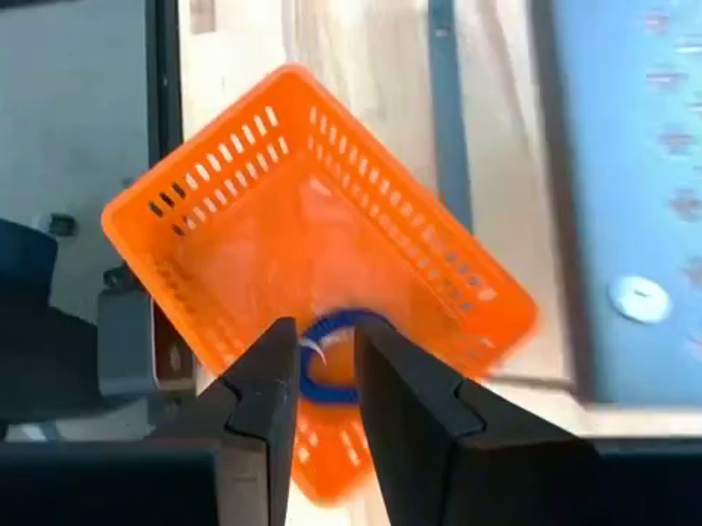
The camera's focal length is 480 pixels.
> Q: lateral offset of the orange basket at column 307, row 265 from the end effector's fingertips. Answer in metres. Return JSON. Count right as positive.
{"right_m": -0.002}
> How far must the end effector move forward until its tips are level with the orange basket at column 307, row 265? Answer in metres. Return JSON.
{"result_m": 0.132}
